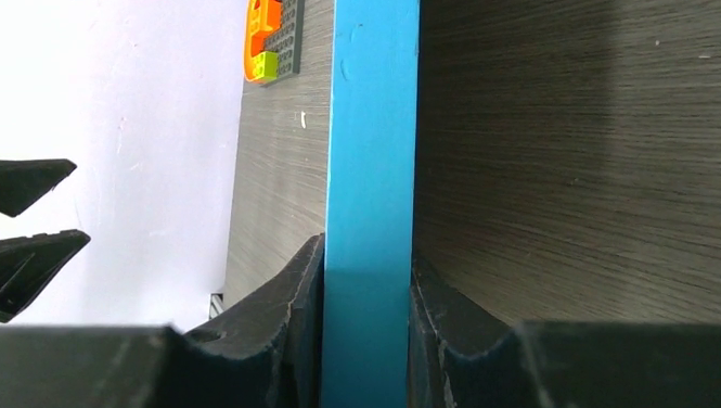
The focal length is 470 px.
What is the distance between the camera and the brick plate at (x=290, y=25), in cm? Roughly 56.6 cm.
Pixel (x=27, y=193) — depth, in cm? Around 43.5 cm.
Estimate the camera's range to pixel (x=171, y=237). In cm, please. Roughly 83.2 cm from the viewpoint.
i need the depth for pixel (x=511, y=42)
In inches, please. Close to 10.6 in.
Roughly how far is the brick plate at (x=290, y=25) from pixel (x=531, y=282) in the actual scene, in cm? Somewhere around 44.4 cm.
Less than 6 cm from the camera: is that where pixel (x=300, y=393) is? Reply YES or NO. NO
